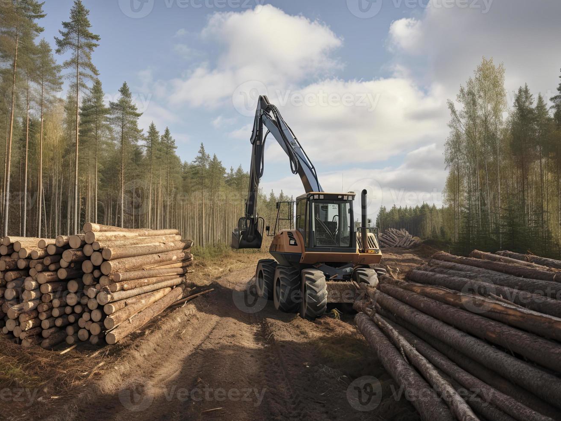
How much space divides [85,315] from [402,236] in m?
41.7

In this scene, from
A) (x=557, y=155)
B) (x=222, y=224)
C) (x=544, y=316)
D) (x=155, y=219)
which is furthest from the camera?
(x=222, y=224)

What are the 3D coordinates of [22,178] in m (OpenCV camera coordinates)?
(-22.08, -2.70, 28.87)

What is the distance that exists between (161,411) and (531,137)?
98.9ft

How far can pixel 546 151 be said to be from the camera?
2407cm

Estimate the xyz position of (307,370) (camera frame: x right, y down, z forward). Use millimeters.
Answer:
(449, 2653, 5594)

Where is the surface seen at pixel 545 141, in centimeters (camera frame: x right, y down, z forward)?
(1883, -486, 2397)

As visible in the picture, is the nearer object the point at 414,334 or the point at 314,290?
the point at 414,334

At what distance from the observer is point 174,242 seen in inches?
419

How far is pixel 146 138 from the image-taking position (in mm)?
31118

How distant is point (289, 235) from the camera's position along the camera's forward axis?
30.5ft

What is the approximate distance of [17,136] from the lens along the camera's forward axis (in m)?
23.3

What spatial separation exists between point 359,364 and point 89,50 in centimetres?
2229

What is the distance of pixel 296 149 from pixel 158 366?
703 cm

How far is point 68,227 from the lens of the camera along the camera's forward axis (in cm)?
2199

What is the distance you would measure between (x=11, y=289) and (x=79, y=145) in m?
21.4

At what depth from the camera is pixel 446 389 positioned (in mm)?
3642

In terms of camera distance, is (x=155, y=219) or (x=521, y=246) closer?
(x=521, y=246)

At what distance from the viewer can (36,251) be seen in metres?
6.36

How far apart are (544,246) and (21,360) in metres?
21.9

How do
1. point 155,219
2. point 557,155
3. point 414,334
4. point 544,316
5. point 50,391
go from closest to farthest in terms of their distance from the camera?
point 544,316 < point 50,391 < point 414,334 < point 557,155 < point 155,219

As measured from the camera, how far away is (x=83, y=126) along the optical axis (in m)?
23.9

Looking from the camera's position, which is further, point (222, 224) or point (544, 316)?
point (222, 224)
